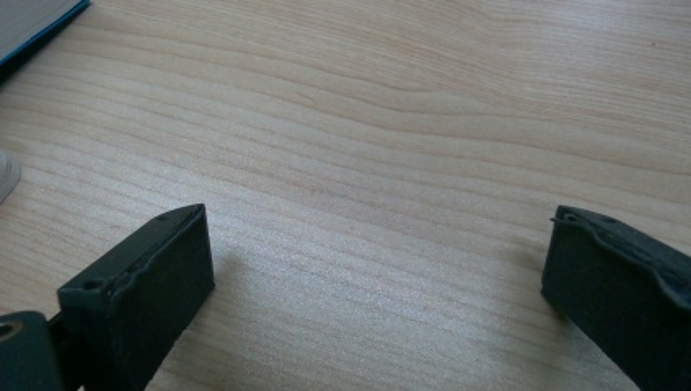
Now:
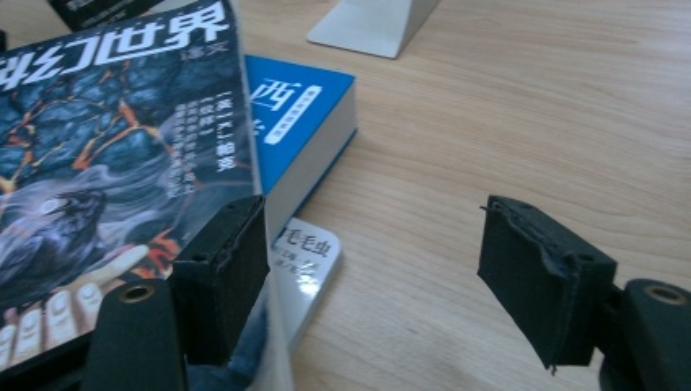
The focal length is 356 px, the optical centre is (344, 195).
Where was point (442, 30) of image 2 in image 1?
out of view
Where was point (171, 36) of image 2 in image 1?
out of view
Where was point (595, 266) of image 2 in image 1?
on the gripper
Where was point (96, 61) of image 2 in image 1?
out of view
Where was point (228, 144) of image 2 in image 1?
out of view
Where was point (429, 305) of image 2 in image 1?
hidden
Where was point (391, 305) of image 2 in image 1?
[76, 241]
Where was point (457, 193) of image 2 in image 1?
[213, 77]
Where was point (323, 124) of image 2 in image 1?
out of view
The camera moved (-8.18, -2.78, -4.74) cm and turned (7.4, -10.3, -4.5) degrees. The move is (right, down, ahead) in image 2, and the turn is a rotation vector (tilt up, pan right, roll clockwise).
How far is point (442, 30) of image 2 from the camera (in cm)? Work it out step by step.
In image 1: out of view, so can't triangulate
Estimated depth: about 27.9 cm
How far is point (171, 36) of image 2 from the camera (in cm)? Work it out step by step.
In image 1: out of view, so can't triangulate
Estimated depth: about 22.1 cm
